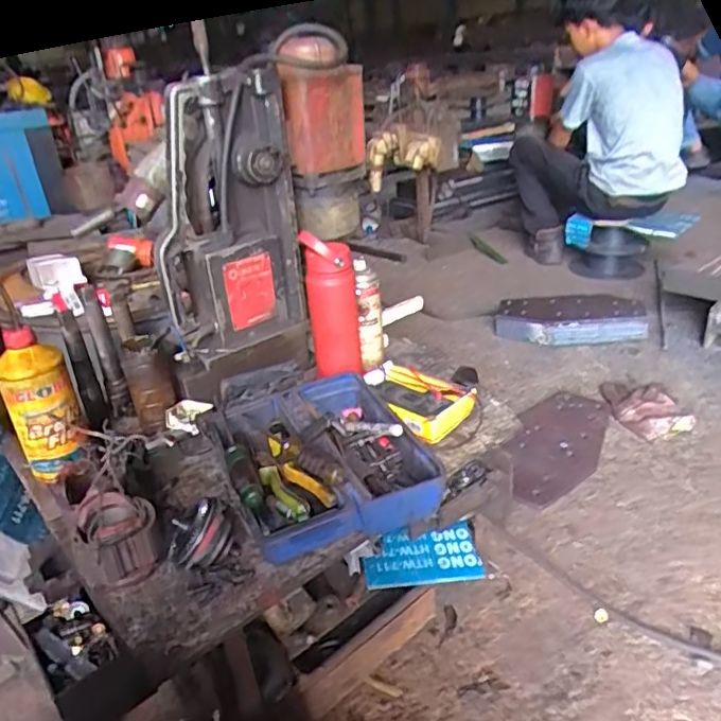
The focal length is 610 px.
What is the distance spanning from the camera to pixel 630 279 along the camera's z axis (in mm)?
2350

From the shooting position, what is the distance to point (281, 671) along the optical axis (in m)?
0.806

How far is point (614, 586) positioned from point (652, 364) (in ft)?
2.740

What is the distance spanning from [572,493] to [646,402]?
14.35 inches

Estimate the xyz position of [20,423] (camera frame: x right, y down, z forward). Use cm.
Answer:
(-44.6, 8.3, 79.9)

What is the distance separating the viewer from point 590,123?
2.201 metres

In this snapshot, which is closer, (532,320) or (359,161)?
(359,161)

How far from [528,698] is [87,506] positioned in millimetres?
651

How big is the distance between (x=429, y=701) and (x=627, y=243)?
74.37 inches

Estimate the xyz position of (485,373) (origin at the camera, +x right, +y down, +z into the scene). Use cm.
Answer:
(34.3, 3.7, 168.1)

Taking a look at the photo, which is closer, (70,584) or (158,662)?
(158,662)

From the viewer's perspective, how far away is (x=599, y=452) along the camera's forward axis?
1320mm

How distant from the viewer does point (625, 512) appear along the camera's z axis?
115.6cm

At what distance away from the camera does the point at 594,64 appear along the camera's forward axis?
2082 millimetres

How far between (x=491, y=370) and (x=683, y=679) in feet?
3.035

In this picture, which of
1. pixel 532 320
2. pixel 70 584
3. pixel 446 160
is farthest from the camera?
pixel 446 160

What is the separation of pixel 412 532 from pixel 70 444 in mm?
480

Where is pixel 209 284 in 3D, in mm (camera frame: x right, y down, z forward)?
(-241, -121, 973)

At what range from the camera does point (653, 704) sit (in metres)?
0.837

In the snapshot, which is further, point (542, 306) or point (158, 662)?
point (542, 306)

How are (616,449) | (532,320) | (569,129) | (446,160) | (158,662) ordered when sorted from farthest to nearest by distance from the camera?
1. (446,160)
2. (569,129)
3. (532,320)
4. (616,449)
5. (158,662)

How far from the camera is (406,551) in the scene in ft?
3.150

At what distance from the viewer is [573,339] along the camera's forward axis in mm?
1753
